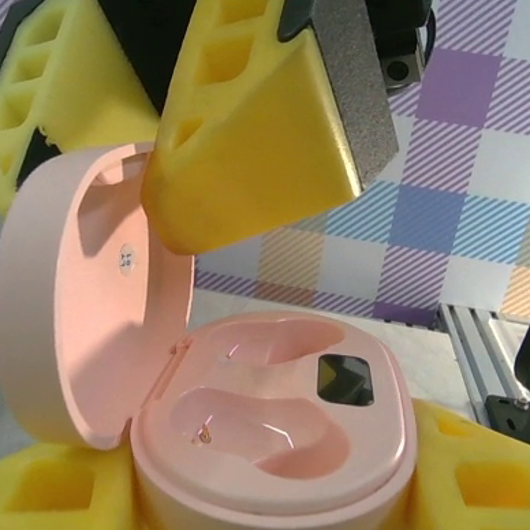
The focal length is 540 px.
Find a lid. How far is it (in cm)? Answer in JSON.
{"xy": [90, 299], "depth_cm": 8.1}
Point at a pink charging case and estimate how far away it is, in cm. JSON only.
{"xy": [262, 466], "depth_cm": 7.6}
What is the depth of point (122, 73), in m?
0.132
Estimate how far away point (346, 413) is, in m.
0.081
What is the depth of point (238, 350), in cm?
9.8
